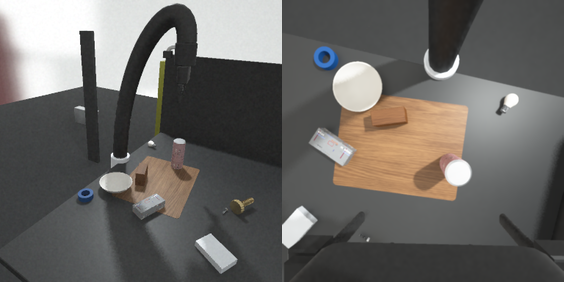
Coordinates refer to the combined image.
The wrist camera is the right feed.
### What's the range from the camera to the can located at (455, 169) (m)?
0.335 metres.

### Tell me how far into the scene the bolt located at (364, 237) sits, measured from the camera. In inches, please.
18.6 inches.

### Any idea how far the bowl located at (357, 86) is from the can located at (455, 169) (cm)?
33.8 centimetres.

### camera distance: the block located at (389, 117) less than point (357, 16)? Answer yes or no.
Yes.

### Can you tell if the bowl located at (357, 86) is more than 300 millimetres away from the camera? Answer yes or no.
Yes.

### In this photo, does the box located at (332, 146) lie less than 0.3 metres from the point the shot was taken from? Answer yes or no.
No.

